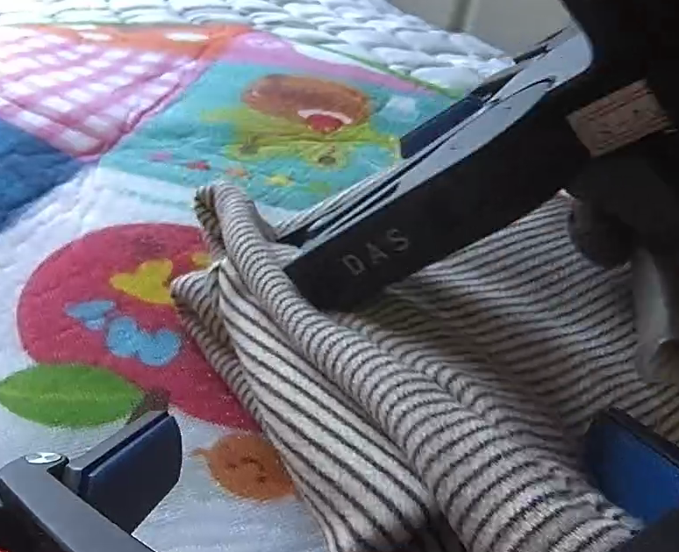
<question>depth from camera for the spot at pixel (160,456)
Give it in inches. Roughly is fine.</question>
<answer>~5 in</answer>
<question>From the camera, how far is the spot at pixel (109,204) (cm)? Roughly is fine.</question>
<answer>~27 cm</answer>
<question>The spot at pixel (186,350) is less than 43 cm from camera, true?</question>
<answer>Yes</answer>
